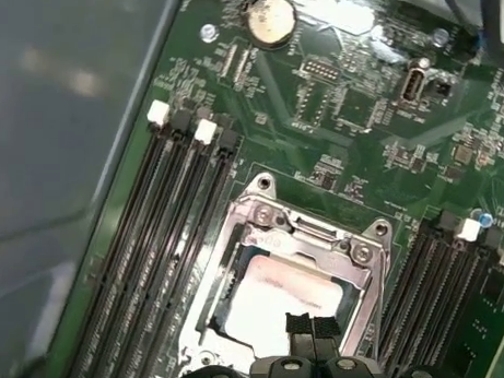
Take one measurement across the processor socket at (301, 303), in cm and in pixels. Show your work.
Real size ≈ 7.7 cm
Opposite edges: (207, 266), (367, 329)
Apparent size = √((367 - 207)² + (329 - 266)²) = 172 px
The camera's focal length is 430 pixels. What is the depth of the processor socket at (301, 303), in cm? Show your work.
Distance = focal length · real size / apparent size = 430 · 7.7 / 172 = 19.2 cm
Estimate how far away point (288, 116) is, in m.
0.191
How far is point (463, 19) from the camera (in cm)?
19.6
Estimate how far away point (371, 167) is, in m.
0.193
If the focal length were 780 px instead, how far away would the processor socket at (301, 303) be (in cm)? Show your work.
Distance = focal length · real size / apparent size = 780 · 7.7 / 172 = 34.9 cm
